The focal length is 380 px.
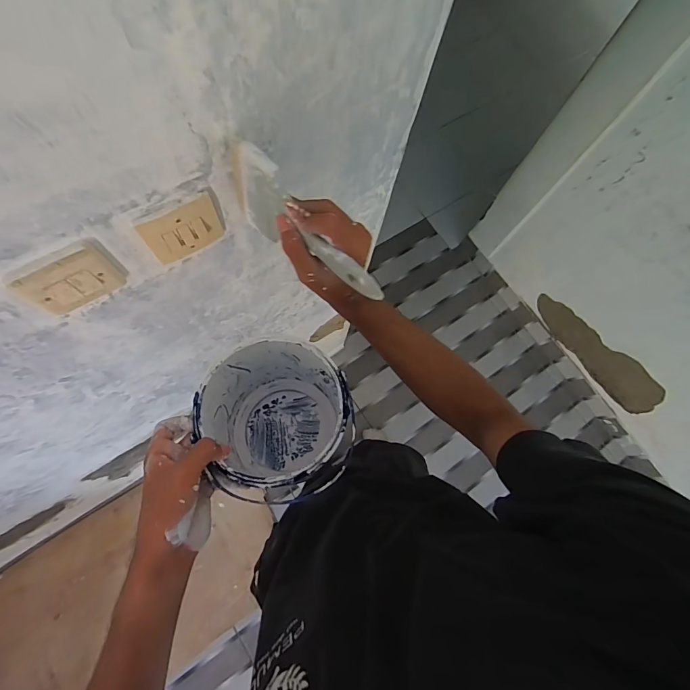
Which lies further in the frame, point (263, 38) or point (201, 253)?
point (201, 253)

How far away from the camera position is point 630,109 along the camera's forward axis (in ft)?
3.33

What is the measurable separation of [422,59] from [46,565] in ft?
6.54

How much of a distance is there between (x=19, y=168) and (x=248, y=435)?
38.1cm

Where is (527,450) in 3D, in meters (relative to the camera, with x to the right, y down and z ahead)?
(0.177, 0.102, 0.365)

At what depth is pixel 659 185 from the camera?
1.07 meters

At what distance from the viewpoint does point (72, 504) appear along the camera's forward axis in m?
1.20

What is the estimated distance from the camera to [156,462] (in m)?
0.35

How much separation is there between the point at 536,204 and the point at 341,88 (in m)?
1.35

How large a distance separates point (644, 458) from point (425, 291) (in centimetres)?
125.9

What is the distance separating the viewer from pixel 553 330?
1.77 m

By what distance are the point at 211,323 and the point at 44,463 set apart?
0.48 m

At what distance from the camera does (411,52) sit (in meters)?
0.39

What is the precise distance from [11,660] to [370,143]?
210.5 centimetres

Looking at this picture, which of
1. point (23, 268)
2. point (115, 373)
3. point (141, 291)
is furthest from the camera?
point (115, 373)

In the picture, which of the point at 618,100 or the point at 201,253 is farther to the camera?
the point at 618,100

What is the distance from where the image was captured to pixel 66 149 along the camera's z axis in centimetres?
27.4

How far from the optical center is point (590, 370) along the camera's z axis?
67.54 inches

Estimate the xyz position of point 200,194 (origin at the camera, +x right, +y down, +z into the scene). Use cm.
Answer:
(-14.6, -15.2, 38.1)

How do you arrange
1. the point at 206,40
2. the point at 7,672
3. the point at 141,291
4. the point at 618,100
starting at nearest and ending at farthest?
1. the point at 206,40
2. the point at 141,291
3. the point at 618,100
4. the point at 7,672

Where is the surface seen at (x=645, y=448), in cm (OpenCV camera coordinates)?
(134.6, 46.5, 168.8)

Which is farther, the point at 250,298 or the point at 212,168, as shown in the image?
the point at 250,298

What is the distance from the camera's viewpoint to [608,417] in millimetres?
1765
